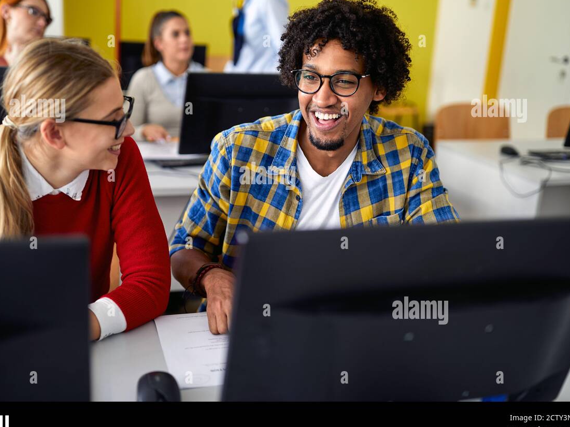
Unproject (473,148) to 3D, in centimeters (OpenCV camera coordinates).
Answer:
(100, -34, 314)

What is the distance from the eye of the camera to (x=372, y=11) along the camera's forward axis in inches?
59.7

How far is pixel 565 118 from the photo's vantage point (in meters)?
3.63

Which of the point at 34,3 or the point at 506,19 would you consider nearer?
the point at 34,3

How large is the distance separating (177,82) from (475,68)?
3.26m

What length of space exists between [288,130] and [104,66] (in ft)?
1.59

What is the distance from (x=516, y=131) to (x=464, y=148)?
2.32 m

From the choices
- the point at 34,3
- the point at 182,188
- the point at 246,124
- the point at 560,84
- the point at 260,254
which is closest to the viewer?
the point at 260,254

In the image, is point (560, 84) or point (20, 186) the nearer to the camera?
point (20, 186)

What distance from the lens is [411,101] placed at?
18.8 feet

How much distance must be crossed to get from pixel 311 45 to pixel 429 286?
946 mm

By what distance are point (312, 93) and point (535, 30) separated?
13.7ft

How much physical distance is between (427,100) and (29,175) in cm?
502

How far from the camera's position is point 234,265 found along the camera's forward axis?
150 cm

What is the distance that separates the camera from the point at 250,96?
7.18ft

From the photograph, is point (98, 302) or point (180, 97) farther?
point (180, 97)

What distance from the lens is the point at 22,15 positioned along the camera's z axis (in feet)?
9.31

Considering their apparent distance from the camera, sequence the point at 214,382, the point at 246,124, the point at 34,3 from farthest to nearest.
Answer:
the point at 34,3
the point at 246,124
the point at 214,382

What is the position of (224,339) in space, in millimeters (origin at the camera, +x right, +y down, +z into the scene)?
(-115, 239, 1121)

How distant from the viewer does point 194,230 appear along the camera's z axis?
1.49 metres

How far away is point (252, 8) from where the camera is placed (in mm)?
3215

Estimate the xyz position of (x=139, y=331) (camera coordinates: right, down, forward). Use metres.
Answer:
(-0.28, 0.23, 1.14)

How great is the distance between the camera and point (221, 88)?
2.15m
